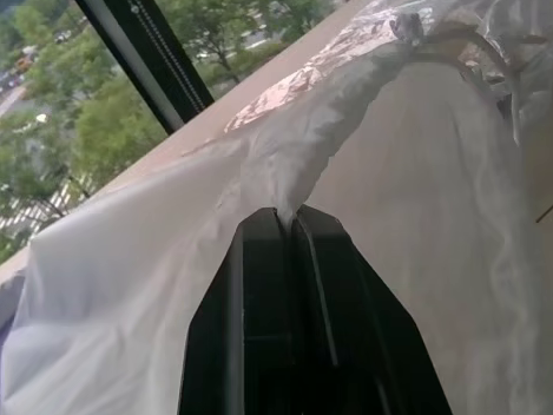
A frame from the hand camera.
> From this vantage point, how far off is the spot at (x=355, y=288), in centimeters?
6.9
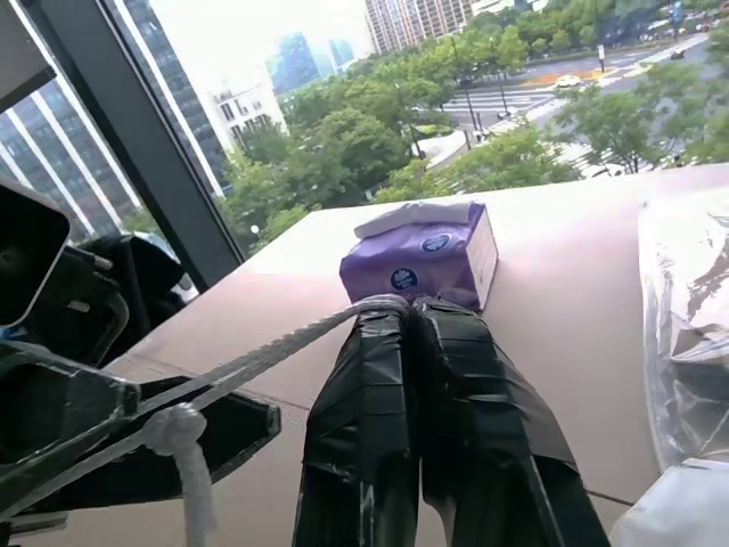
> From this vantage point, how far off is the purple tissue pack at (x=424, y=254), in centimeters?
35.1
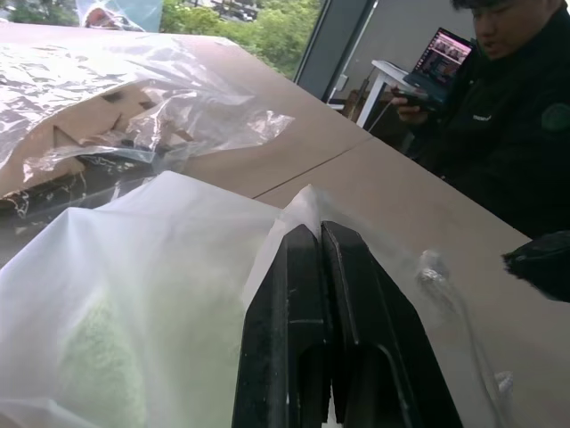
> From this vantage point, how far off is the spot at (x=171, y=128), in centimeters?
32.8
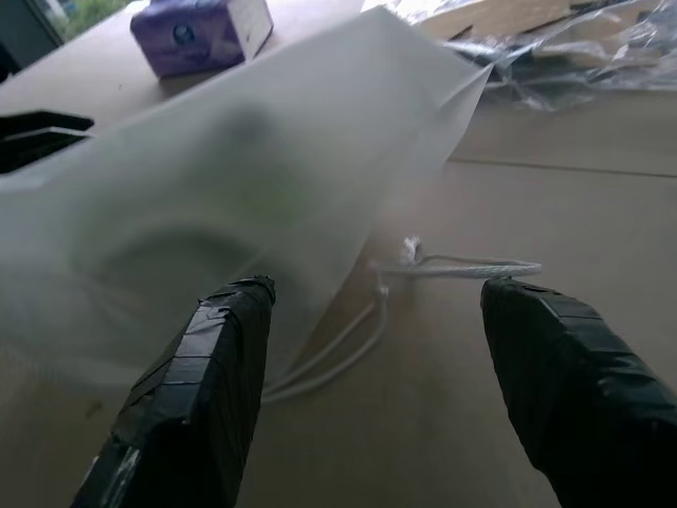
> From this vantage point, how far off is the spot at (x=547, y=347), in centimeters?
7.1
